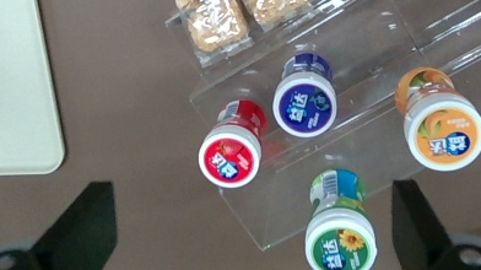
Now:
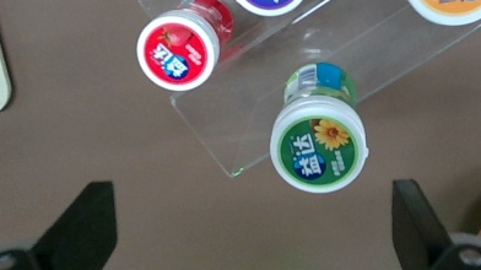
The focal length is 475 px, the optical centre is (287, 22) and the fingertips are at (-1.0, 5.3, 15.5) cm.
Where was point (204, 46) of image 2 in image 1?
[251, 155]
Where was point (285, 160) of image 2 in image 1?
[316, 257]
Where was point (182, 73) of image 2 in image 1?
[232, 174]
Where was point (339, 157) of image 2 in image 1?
[356, 256]
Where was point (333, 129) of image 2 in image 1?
[352, 237]
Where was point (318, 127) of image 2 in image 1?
[342, 235]
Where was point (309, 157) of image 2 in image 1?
[334, 256]
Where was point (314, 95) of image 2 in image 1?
[338, 207]
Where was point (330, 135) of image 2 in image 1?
[350, 241]
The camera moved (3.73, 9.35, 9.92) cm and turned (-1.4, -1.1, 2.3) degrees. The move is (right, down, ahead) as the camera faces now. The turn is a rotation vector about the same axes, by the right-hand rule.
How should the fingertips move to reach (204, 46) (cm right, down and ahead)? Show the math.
Match in image 1: (251, 155)
Lens distortion: small
With the camera's turn undone = (251, 155) rotated by (1.4, 1.1, -2.3) degrees = (265, 144)
Parallax in y = 144 - 46 = 98 px
Pixels from centre = 144 - 22 = 122 px
Depth = (focal length * move down - pixels from centre * move ahead) / parallax = (475 * 9.35 - 122 * 9.92) / 98 = (4441.25 - 1210.24) / 98 = 3231.01 / 98 = 33.0 cm
Right of the camera = (x - centre x) * depth / focal length = (204 - 287) * 33.0 / 475 = -5.8 cm
Down from the camera = (y - centre y) * depth / focal length = (46 - 22) * 33.0 / 475 = 1.7 cm
Offset = (right, down, depth) - fingertips = (-5.8, 1.7, 33.0) - (-1.0, 5.3, 15.5) = (-4.8, -3.6, 17.5) cm
Would the fingertips close on that exact spot? no
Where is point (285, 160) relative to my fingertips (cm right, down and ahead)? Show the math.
Match in image 1: (316, 257)
Lens distortion: small
With the camera's turn undone = (316, 257) rotated by (1.4, 1.1, -2.3) degrees = (334, 242)
Parallax in y = 242 - 160 = 82 px
Pixels from centre = 242 - 22 = 220 px
Depth = (focal length * move down - pixels from centre * move ahead) / parallax = (475 * 9.35 - 220 * 9.92) / 82 = (4441.25 - 2182.4) / 82 = 2258.85 / 82 = 27.5 cm
Right of the camera = (x - centre x) * depth / focal length = (285 - 287) * 27.5 / 475 = -0.1 cm
Down from the camera = (y - centre y) * depth / focal length = (160 - 22) * 27.5 / 475 = 8.0 cm
Offset = (right, down, depth) - fingertips = (-0.1, 8.0, 27.5) - (-1.0, 5.3, 15.5) = (0.9, 2.7, 12.0) cm
Would the fingertips close on that exact spot? no
